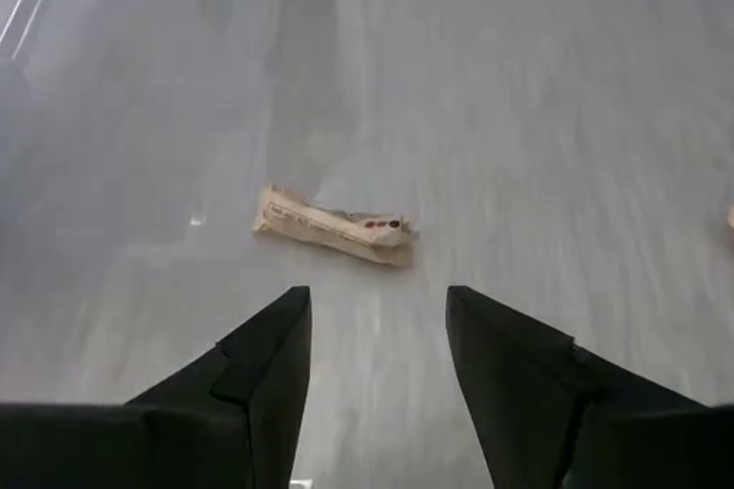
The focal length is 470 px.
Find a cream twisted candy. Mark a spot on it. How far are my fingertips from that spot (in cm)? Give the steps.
Where the fingertips would meet: pixel (380, 316), depth ~ 11.0 cm
Cream twisted candy: pixel (333, 228), depth ~ 19.9 cm
Ahead = object depth - fingertip depth = 19.9 - 11.0 = 8.9 cm
Right of the fingertips ~ -1.1 cm
Down from the fingertips ~ -2.1 cm
Straight-line distance = sqrt(ahead**2 + right**2 + down**2) = sqrt(8.9**2 + (-1.1)**2 + (-2.1)**2) = 9.2 cm
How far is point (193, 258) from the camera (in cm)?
21.9
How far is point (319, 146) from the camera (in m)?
0.244
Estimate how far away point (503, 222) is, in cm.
21.5
